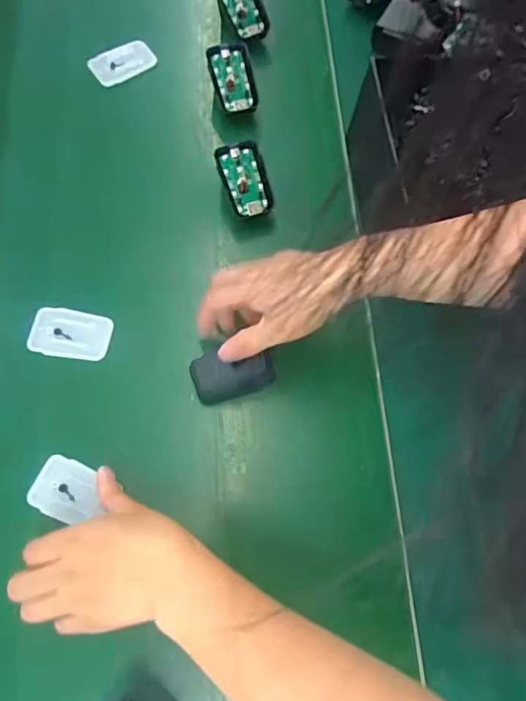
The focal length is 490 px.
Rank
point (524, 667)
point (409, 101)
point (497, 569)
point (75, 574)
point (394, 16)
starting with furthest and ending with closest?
point (394, 16)
point (409, 101)
point (497, 569)
point (524, 667)
point (75, 574)

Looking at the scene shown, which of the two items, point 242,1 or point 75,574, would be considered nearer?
point 75,574

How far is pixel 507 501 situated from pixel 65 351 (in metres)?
0.415

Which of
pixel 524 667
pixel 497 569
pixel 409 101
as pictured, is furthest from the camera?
pixel 409 101

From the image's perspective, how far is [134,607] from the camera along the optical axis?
0.933 feet

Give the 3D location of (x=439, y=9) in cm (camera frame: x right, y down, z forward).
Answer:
(19.3, -36.8, 57.6)

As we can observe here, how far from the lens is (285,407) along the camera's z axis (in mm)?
499

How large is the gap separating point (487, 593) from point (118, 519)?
0.314m

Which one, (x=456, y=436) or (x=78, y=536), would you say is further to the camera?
(x=456, y=436)

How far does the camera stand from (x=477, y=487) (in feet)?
1.450

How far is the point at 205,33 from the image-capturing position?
0.603m

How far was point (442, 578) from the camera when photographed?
16.41 inches

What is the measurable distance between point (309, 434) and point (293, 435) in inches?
0.65

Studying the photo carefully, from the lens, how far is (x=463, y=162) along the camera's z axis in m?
0.422

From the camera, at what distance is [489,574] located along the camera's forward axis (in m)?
0.406

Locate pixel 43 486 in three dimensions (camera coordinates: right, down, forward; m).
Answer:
(-0.176, 0.111, 0.378)

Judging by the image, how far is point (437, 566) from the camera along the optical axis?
0.424 meters

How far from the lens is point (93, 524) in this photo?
0.310m

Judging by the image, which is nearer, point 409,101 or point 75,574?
point 75,574

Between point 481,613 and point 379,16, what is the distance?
60.1 centimetres

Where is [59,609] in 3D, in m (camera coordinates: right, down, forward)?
(-0.132, 0.169, 0.298)

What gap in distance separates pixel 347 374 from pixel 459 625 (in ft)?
0.792

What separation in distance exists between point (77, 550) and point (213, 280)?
0.228 meters
